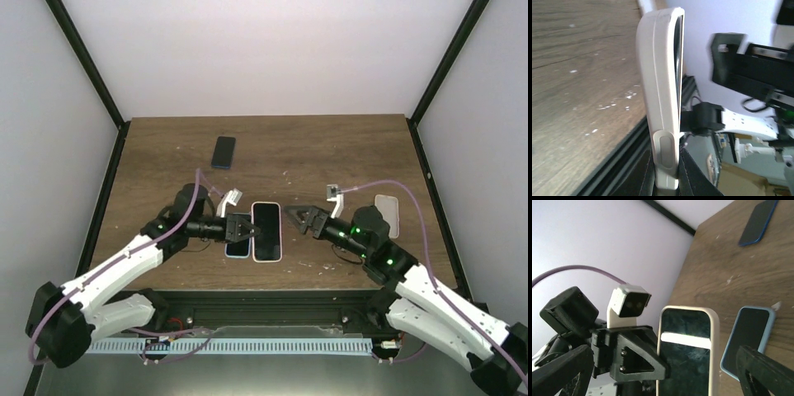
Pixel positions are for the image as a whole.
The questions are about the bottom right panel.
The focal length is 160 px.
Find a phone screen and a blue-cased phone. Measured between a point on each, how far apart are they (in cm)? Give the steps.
Phone screen: at (686, 363), depth: about 16.3 cm
Blue-cased phone: at (748, 339), depth: about 32.2 cm
Gap in the image plane: about 15.1 cm
Depth gap = 32.2 - 16.3 = 15.9 cm
Total distance = sqrt(gap in the image plane^2 + depth gap^2) = sqrt(15.1^2 + 15.9^2) = 21.9 cm
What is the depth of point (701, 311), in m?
0.154
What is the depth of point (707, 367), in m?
0.145
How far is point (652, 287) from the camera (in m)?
0.804
